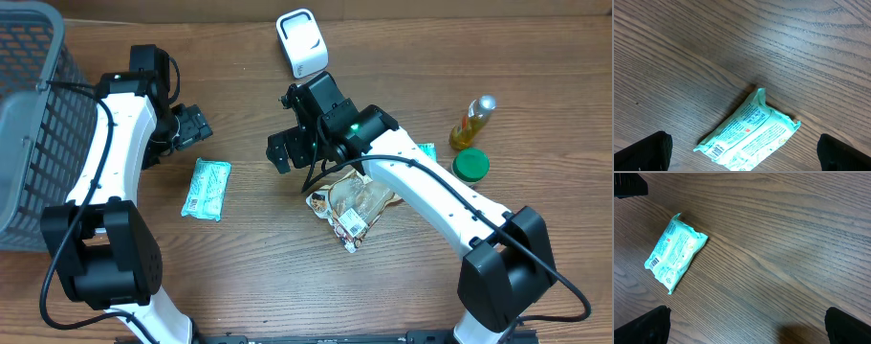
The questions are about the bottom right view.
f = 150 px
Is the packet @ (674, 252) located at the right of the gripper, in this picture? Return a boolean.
False

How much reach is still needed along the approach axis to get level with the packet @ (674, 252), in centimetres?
Approximately 16.8 centimetres.

